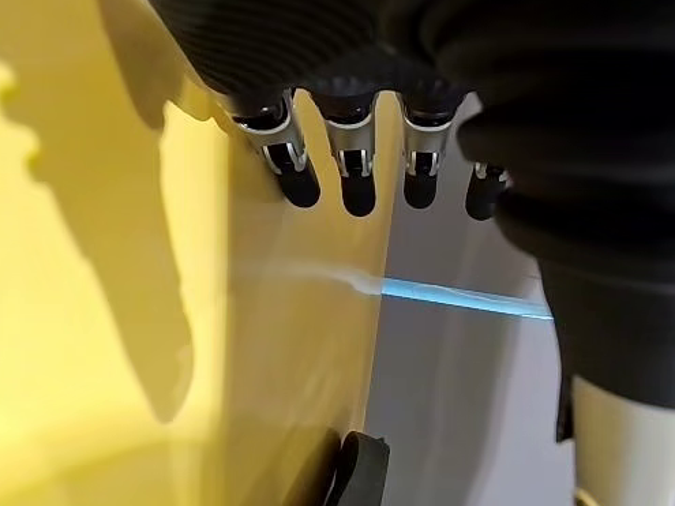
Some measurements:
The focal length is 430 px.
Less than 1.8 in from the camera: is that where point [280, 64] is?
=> No.
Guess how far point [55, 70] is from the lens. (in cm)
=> Relative to the camera, point [55, 70] sits at a depth of 9.1 cm.
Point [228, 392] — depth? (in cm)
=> Point [228, 392] lies at roughly 18.3 cm from the camera.
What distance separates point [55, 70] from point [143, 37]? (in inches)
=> Going straight from point [55, 70] to point [143, 37] covers 1.1 in.
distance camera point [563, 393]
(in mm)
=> Along the camera's viewing axis, point [563, 393] is 69 mm out.
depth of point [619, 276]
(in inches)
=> The distance between the lens and point [619, 276] is 2.0 in.
